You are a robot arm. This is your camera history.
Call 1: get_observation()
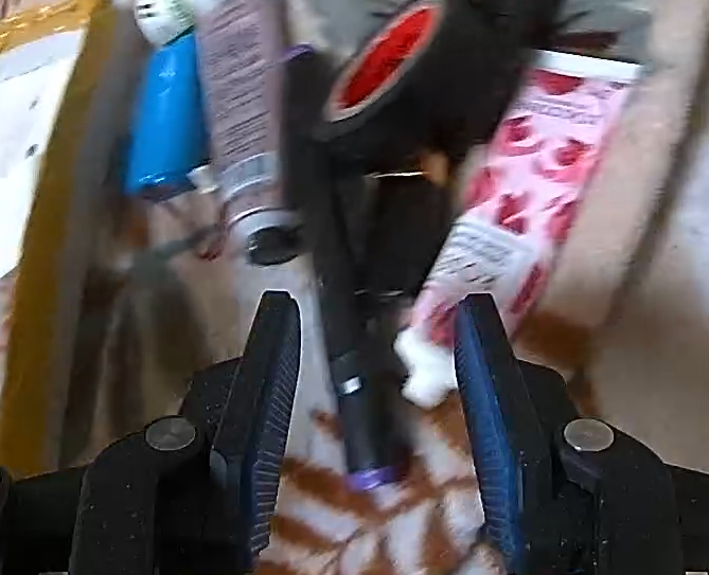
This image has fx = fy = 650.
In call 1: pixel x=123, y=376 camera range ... 9.6 in
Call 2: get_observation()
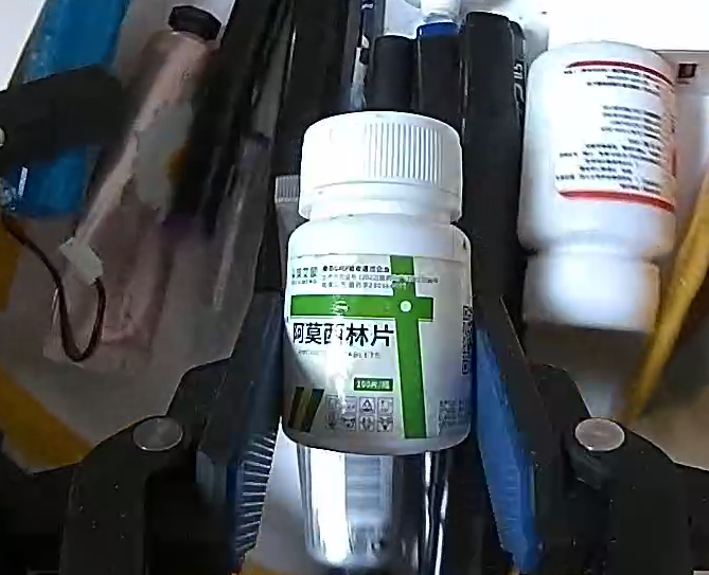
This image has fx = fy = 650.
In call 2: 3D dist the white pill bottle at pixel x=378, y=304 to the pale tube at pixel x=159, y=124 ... 4.3 in
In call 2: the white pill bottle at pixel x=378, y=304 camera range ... 4.2 in
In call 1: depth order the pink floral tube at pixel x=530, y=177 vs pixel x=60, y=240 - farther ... pixel x=60, y=240
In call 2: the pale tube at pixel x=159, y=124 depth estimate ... 7.1 in
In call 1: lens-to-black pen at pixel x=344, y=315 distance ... 7.1 in
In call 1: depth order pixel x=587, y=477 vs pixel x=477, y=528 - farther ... pixel x=477, y=528
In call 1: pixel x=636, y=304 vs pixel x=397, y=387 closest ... pixel x=636, y=304
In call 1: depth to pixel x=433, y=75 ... 6.2 in
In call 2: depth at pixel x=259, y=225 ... 7.0 in
